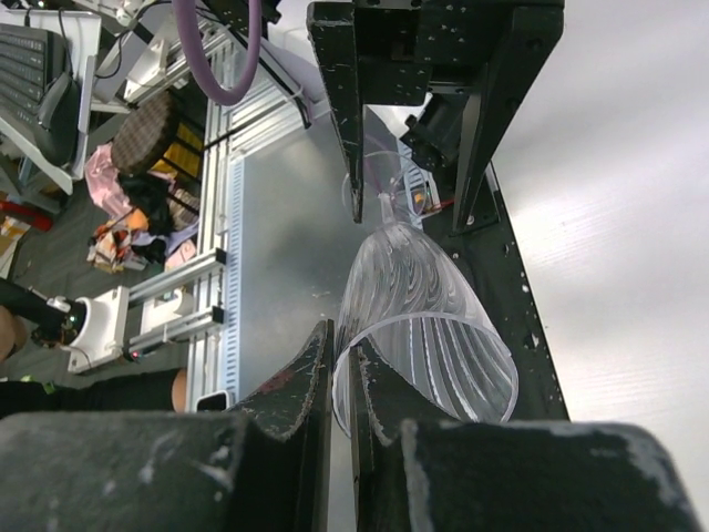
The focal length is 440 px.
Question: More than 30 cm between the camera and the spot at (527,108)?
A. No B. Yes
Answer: B. Yes

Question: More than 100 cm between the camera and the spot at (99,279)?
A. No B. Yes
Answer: B. Yes

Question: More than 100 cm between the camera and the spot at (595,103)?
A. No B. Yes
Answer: A. No

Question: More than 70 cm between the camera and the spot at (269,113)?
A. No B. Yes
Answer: B. Yes

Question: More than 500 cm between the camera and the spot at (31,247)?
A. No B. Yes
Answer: A. No

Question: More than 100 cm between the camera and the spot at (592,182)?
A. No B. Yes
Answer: A. No

